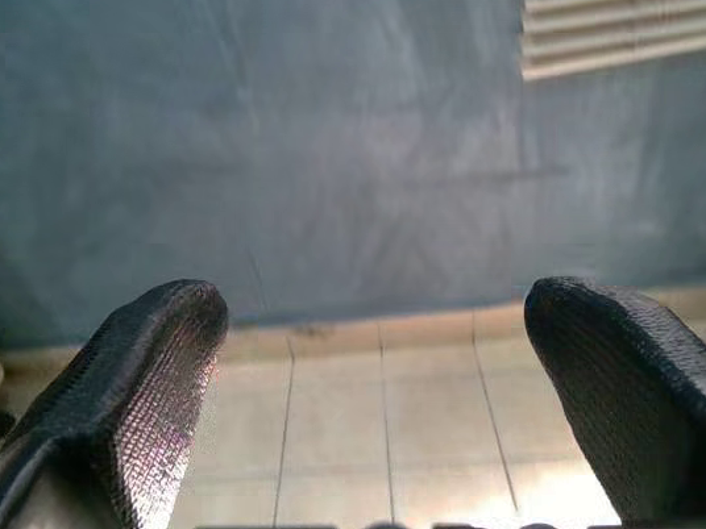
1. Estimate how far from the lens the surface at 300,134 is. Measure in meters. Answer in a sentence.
The camera is separated from the surface at 300,134 by 0.814 m.
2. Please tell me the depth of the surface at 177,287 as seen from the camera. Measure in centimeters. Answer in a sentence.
The surface at 177,287 appears at a camera distance of 9.0 cm.
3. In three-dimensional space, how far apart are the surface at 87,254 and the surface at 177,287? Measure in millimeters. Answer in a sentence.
As the crow flies, the surface at 87,254 to the surface at 177,287 is 961 mm.
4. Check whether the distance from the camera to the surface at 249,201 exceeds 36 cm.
Yep
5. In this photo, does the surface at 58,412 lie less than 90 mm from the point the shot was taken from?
Yep
